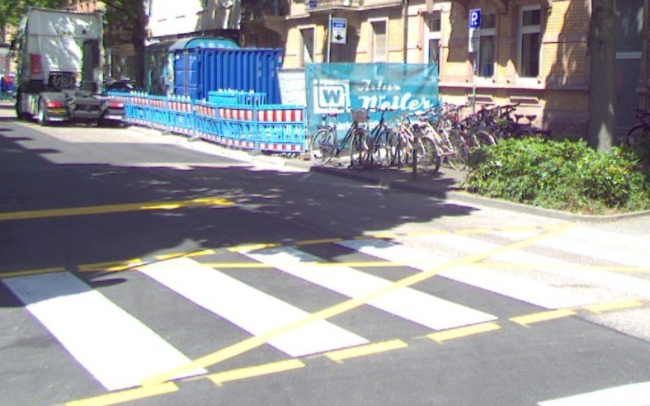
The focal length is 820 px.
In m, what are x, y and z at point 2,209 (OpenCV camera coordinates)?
(-3.75, 0.04, 10.20)

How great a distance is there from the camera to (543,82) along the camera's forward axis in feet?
64.7

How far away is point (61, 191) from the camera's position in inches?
452

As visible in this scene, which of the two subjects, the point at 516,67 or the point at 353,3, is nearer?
the point at 516,67

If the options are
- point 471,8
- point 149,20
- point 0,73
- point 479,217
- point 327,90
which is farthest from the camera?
point 149,20

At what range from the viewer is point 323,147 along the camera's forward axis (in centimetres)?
1519

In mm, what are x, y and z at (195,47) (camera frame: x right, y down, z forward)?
(-4088, -4773, 26325)

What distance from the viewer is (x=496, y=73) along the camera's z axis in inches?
858

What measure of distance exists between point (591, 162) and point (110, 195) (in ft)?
21.2

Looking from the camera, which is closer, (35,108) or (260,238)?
(260,238)

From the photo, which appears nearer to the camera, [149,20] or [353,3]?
[353,3]

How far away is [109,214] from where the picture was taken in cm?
985

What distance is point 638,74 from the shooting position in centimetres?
1720

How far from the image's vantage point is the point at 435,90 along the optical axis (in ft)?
78.6

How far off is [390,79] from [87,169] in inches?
274

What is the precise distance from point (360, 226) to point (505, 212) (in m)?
2.57

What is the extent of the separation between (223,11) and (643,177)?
29688 millimetres

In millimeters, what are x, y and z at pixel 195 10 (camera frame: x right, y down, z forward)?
(-6458, -9339, 41492)

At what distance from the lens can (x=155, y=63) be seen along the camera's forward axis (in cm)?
2729

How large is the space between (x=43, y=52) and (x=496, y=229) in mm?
24781

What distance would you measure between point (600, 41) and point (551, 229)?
10.4 meters

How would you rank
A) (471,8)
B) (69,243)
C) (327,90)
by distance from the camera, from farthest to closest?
(471,8) > (327,90) > (69,243)

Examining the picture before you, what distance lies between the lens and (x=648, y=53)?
1692 cm
